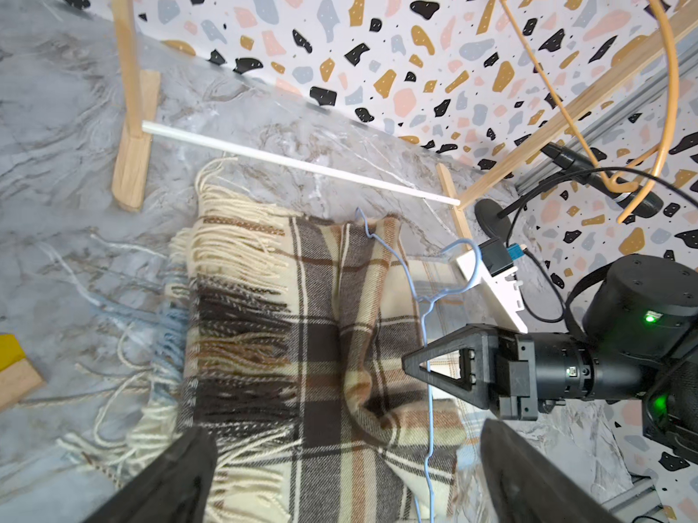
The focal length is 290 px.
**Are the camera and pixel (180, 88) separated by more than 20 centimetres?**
yes

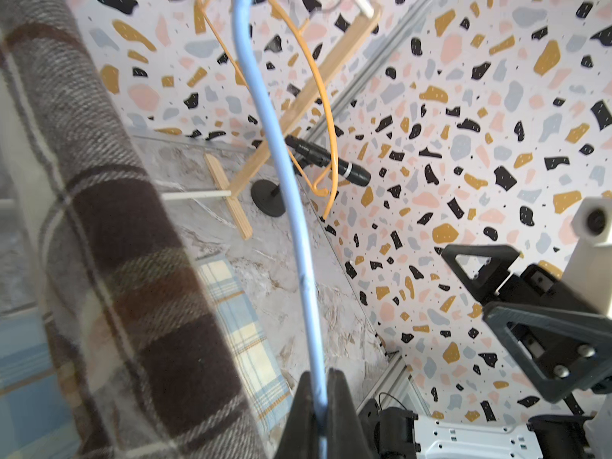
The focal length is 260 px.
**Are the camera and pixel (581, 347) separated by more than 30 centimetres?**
no

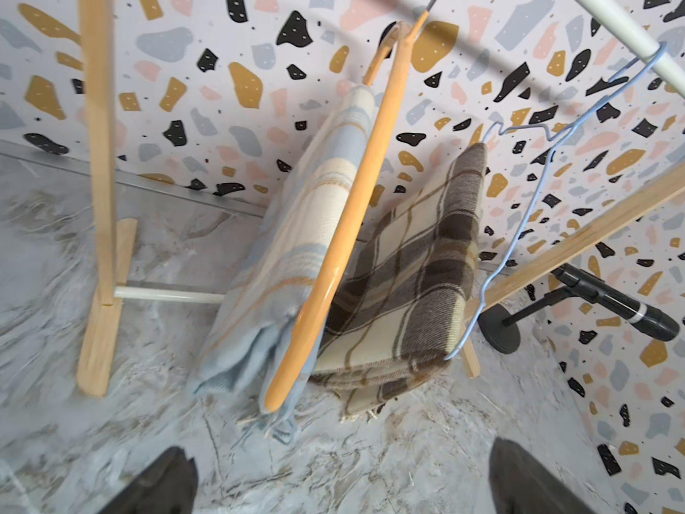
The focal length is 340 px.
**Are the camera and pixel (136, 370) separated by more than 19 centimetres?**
yes

